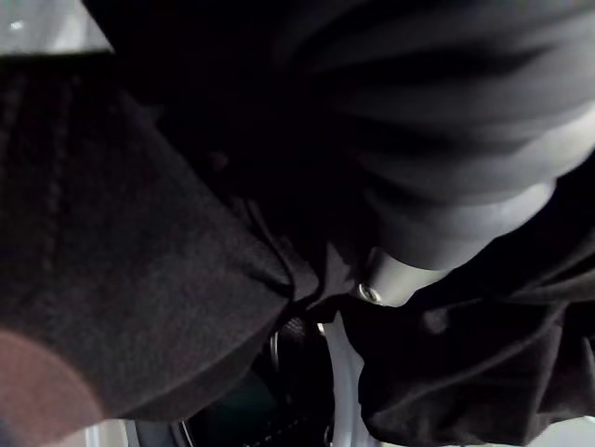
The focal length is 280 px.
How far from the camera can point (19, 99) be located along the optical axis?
0.063 metres

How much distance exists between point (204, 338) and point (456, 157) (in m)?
0.097

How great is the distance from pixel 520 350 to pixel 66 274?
17.0 cm

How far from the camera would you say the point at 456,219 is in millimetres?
83

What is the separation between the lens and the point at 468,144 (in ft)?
0.212

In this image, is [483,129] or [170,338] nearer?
[483,129]

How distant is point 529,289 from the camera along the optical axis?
107mm

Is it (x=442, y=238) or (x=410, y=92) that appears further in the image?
(x=442, y=238)

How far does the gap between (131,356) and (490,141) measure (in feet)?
0.382

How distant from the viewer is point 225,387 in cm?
10.4

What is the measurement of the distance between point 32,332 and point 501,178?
0.408 ft

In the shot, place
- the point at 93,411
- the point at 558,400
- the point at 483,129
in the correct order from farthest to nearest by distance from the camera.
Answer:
the point at 558,400 > the point at 93,411 > the point at 483,129

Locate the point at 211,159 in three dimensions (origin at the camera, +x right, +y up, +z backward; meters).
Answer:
(-0.033, 0.025, -0.098)

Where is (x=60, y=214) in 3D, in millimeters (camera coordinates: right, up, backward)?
(-65, 5, -75)

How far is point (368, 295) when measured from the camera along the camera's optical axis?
0.356 ft

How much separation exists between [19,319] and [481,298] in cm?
15.6

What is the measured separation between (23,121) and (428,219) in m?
0.108

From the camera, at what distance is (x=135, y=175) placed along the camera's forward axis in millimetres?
85

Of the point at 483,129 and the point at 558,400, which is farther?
the point at 558,400

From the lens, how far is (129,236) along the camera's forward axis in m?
0.090

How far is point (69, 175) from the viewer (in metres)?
0.076

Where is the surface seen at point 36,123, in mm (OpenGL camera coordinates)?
(-67, 27, -70)

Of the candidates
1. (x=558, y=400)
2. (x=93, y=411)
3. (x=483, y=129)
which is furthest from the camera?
(x=558, y=400)
